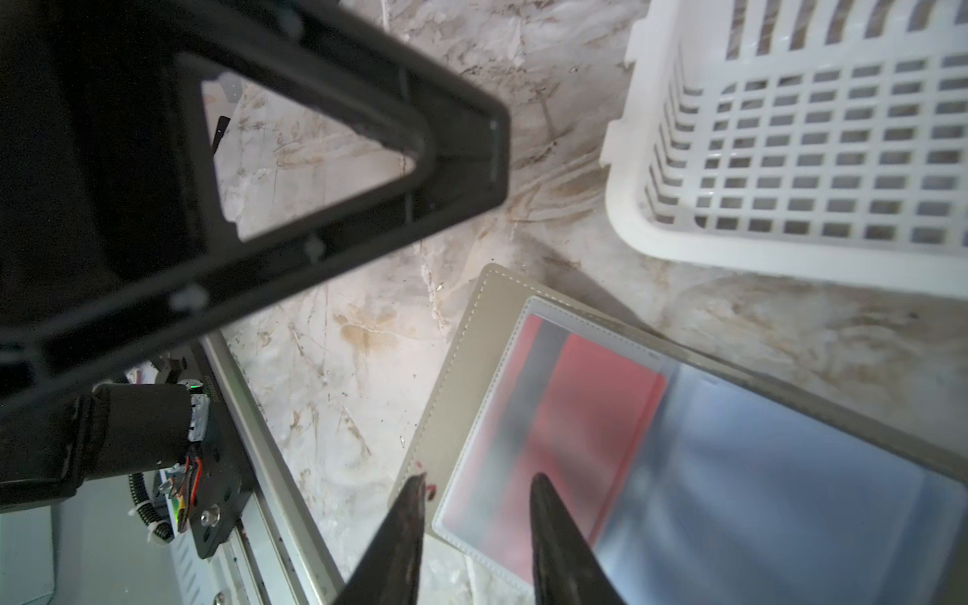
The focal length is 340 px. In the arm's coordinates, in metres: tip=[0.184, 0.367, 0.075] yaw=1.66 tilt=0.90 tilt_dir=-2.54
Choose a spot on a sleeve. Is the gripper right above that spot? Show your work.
Sleeve: pixel (592, 409)
Where the gripper would land: (527, 476)
Offset right in the image ≈ 0.024 m
Offset up in the image ≈ 0.022 m
Image right, in the arm's axes = (cos(yaw), sin(yaw)) = (cos(1.66), sin(1.66)) = (-0.089, 0.996)
Image up, in the arm's axes = (-sin(yaw), cos(yaw)) = (-0.996, -0.089)
Move = offset right · image right + offset up · image up = 0.024 · (-0.089, 0.996) + 0.022 · (-0.996, -0.089) = (-0.024, 0.022) m
New position = tip + move = (0.184, 0.367) + (-0.024, 0.022) = (0.160, 0.389) m
Length of the move = √((-0.024)² + 0.022²) = 0.033 m
Lined up (within 0.02 m)? 0.033 ≥ 0.02, so no
